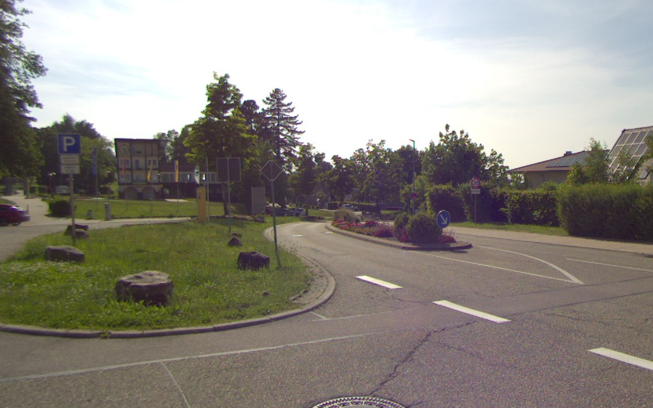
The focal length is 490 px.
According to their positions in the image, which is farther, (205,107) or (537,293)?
(205,107)

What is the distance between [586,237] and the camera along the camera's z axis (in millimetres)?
18067

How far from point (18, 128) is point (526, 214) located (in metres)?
39.5

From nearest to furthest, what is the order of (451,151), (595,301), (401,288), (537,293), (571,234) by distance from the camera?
(595,301), (537,293), (401,288), (571,234), (451,151)

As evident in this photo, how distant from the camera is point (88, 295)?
6791 mm

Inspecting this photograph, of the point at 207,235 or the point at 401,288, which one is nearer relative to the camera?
the point at 401,288

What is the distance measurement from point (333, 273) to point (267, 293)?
9.77 ft

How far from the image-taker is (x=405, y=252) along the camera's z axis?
14.5m

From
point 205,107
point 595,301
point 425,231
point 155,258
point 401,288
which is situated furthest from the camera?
point 205,107

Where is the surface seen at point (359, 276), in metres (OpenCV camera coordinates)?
(0.68, 1.43, 10.12)

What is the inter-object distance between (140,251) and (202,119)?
25.6 m

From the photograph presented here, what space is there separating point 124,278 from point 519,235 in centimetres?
1792

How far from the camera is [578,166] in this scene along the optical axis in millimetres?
30386

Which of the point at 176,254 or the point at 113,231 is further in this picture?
the point at 113,231

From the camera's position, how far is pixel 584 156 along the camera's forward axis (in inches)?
1173

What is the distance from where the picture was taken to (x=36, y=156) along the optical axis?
4371 cm

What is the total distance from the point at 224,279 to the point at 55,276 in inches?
102

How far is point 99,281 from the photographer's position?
295 inches

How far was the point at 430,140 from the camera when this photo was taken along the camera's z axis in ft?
154

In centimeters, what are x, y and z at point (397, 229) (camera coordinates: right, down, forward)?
(279, 95, 1906)

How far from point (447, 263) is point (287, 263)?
13.5ft

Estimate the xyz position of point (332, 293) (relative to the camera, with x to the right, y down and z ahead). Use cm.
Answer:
(11, 145, 835)

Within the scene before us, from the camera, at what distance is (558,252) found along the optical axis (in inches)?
551
